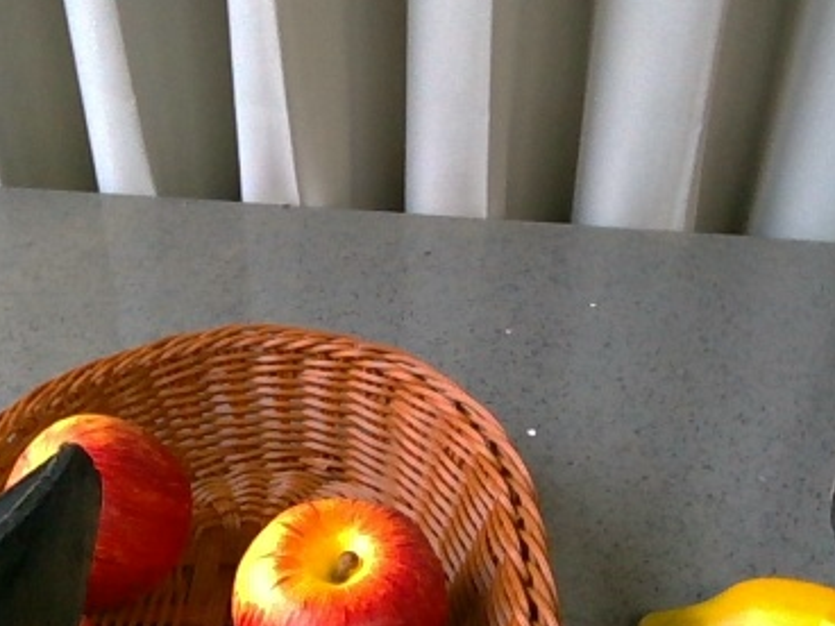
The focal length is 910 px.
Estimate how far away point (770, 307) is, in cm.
58.5
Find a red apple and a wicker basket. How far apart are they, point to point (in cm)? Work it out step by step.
Red apple: at (339, 602), depth: about 28.6 cm
Wicker basket: at (282, 416), depth: about 43.4 cm
Gap in the image plane: about 5.0 cm
Depth gap = 43.4 - 28.6 = 14.8 cm
Total distance = sqrt(gap in the image plane^2 + depth gap^2) = sqrt(5.0^2 + 14.8^2) = 15.6 cm
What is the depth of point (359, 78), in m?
0.666
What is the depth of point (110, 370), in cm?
41.2
